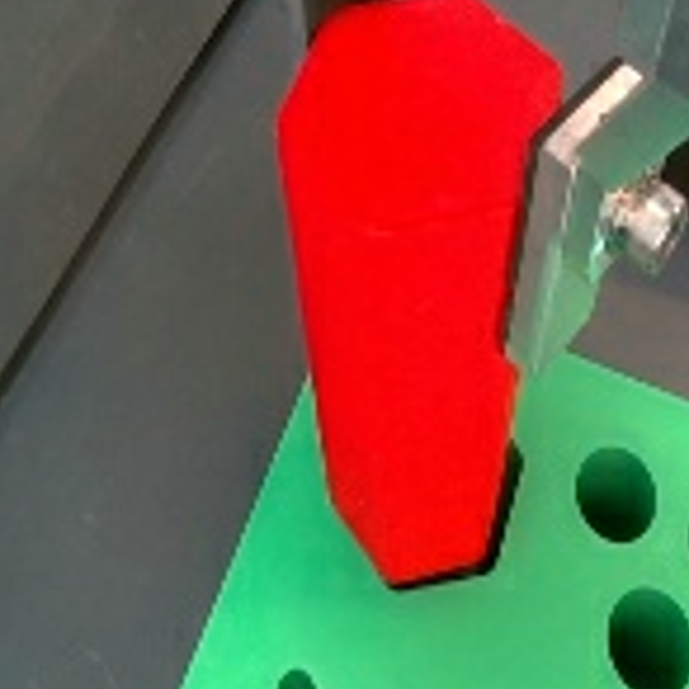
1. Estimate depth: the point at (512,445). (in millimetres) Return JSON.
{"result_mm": 212}
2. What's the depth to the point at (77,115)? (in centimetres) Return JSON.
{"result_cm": 32.0}
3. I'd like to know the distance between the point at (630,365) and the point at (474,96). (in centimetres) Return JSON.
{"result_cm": 17.3}
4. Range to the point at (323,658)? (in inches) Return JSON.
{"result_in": 7.5}
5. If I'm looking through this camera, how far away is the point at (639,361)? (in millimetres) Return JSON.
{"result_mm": 272}
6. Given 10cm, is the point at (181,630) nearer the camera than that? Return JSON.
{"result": false}
